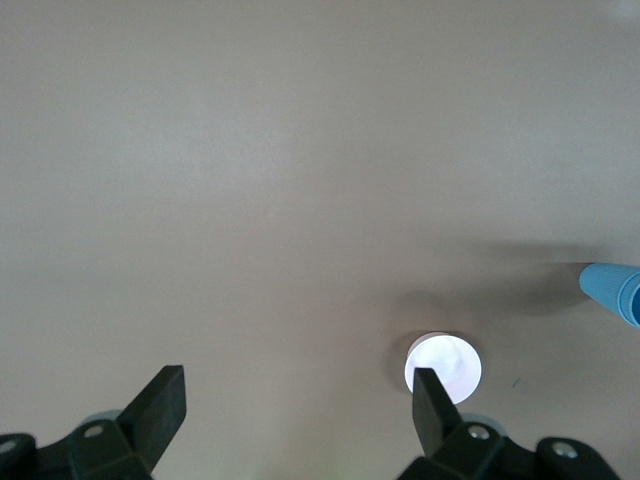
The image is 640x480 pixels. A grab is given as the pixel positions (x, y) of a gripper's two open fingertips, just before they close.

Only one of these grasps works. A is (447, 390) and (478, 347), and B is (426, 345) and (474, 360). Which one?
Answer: A

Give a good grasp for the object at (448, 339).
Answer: [[434, 371], [468, 333]]

